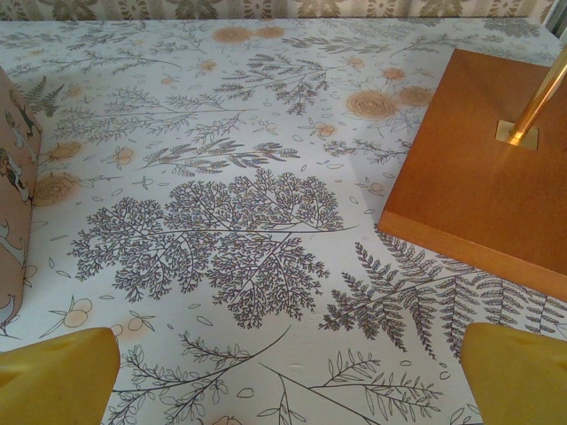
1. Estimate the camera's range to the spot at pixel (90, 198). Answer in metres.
0.218
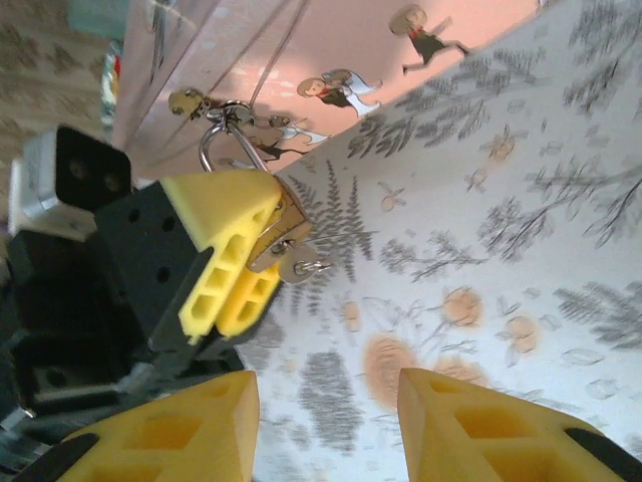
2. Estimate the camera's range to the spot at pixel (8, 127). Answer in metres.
0.575
